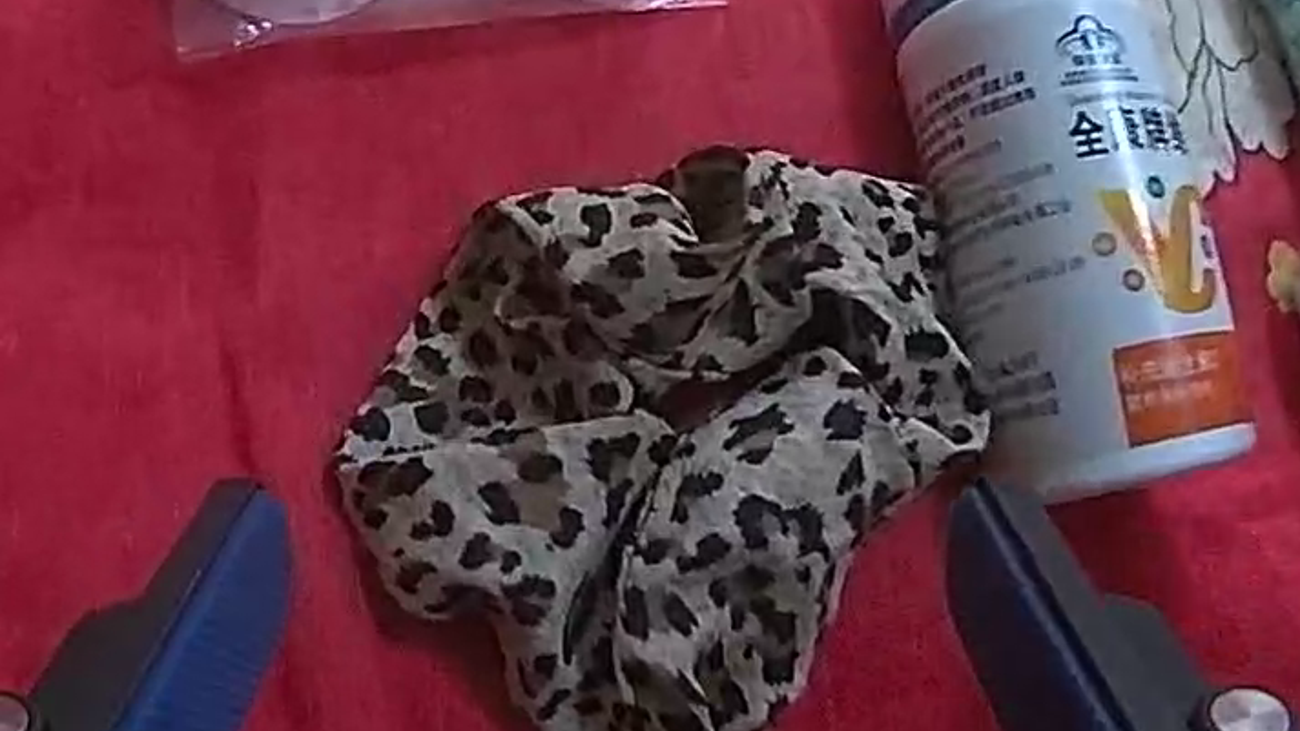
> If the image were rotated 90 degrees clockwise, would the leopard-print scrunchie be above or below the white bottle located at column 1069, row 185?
Above.
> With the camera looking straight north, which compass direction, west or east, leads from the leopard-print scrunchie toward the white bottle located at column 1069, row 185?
East.
